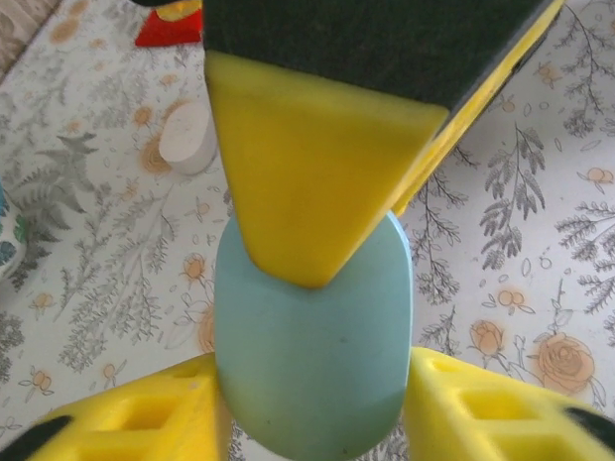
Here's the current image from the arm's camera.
Question: In terms of distance to the camera, which is greater: pixel 109,255 or the blue case at 311,329? Tell me briefly.
Answer: Comparing pixel 109,255 with the blue case at 311,329, the object at greater depth is pixel 109,255.

Question: whether pixel 226,434 is farther from the viewer than pixel 20,279
Answer: no

Question: Which is the more faraway one, pixel 432,287 or pixel 367,295? Tell me briefly.
Answer: From the camera's viewpoint, the farther of pixel 432,287 and pixel 367,295 is pixel 432,287.

Question: Is pixel 58,172 located more distant from the camera compared to pixel 121,308?
Answer: yes

Question: Can you measure the blue case at 311,329 to pixel 20,279? Tell me briefly.
Answer: Measured point to point, the blue case at 311,329 and pixel 20,279 are 344 millimetres apart.

